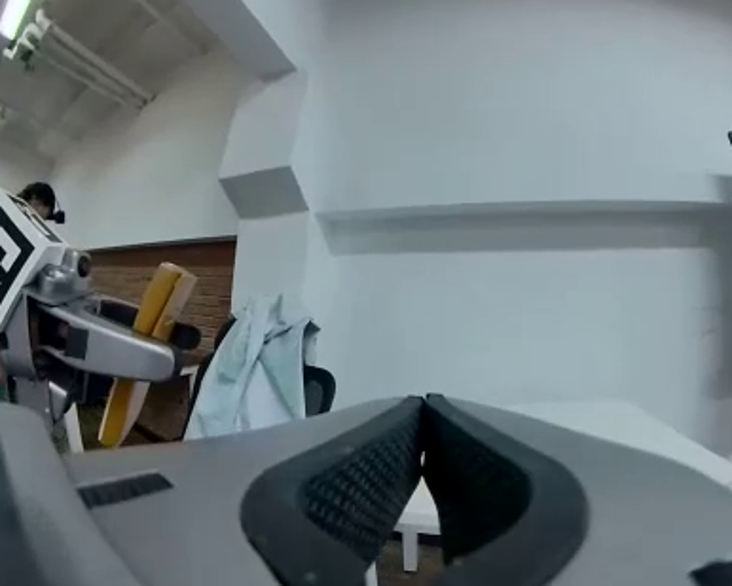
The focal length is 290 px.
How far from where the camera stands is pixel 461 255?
3.631 ft

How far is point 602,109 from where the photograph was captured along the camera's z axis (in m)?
0.755

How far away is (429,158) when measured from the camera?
1.016m

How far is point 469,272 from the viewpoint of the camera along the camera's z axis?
109.3 cm

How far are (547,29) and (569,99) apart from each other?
47.3cm

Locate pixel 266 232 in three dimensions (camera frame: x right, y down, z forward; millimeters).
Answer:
(-441, -256, 1247)

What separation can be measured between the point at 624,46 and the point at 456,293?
147.4 cm

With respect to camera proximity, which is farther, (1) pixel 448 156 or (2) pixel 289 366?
(1) pixel 448 156

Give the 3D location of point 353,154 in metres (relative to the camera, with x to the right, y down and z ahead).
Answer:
(-0.069, -0.581, 1.141)

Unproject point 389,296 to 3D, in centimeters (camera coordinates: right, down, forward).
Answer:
(9.8, 1.7, 121.0)

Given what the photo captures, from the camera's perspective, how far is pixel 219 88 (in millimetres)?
1656

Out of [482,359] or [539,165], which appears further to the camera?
[482,359]

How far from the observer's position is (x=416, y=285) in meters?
1.171

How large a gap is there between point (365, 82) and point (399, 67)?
178mm

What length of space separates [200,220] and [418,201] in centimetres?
123.3

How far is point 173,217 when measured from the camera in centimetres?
162.4

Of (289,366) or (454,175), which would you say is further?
(454,175)

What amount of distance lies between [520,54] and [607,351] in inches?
53.64

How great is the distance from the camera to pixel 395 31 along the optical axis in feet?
3.705

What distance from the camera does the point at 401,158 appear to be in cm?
106.0

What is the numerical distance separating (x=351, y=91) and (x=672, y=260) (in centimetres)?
164.8
